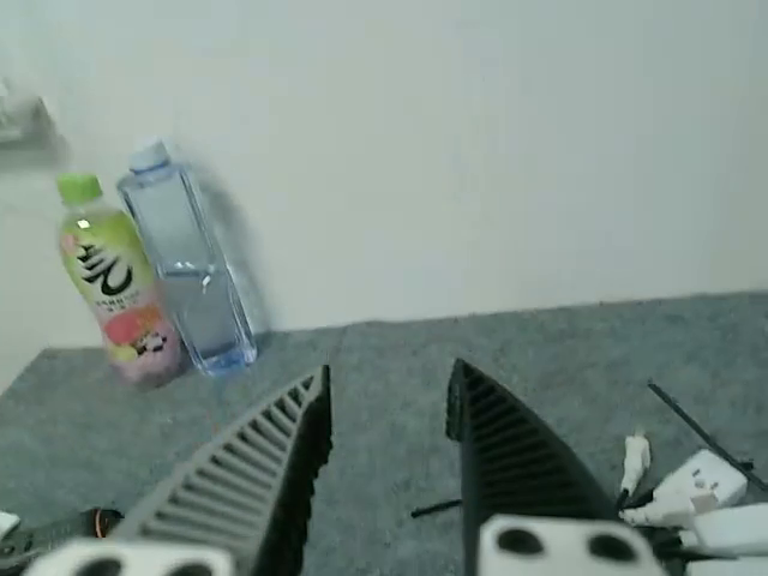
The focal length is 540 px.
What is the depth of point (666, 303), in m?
0.534
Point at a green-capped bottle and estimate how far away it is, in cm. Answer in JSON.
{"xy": [114, 282], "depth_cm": 48.1}
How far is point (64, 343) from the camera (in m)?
0.631
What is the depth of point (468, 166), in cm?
49.5
